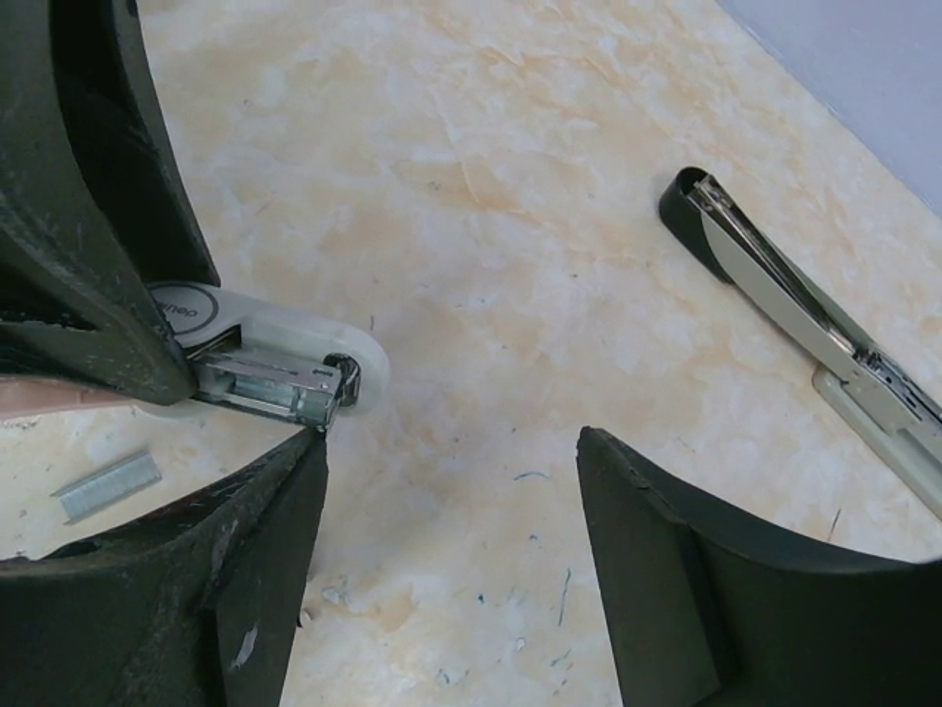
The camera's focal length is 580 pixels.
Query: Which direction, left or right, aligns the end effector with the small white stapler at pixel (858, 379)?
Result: right
